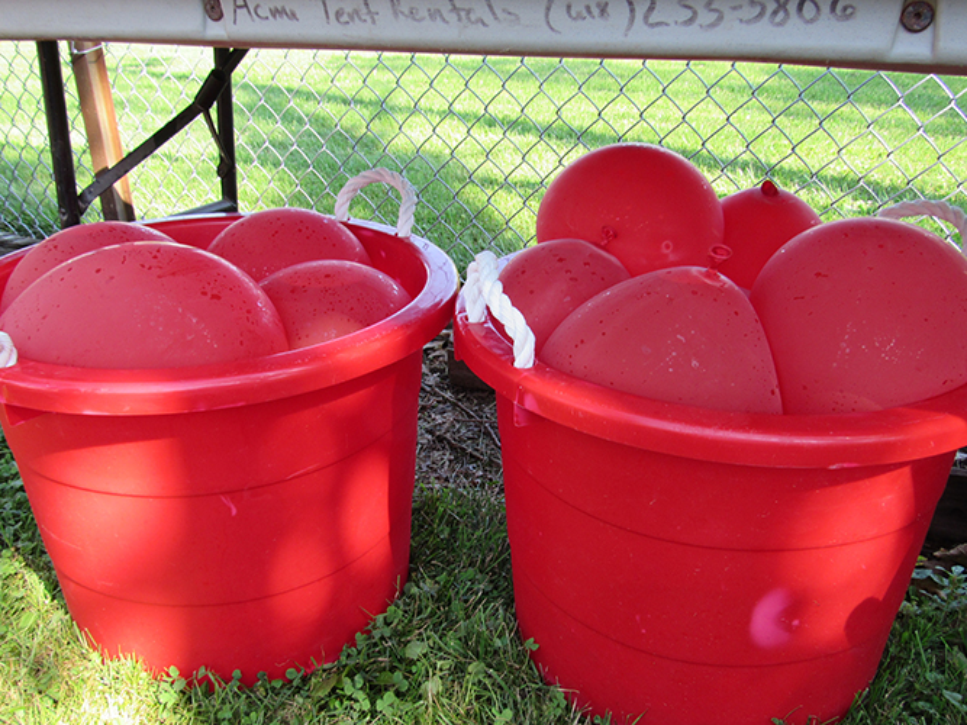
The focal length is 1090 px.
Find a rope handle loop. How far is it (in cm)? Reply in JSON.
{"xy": [497, 306], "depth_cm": 100.2}
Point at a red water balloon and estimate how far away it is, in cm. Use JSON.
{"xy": [671, 342], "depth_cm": 100.4}
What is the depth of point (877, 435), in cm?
93.8
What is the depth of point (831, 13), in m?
0.778
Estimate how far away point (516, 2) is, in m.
0.826
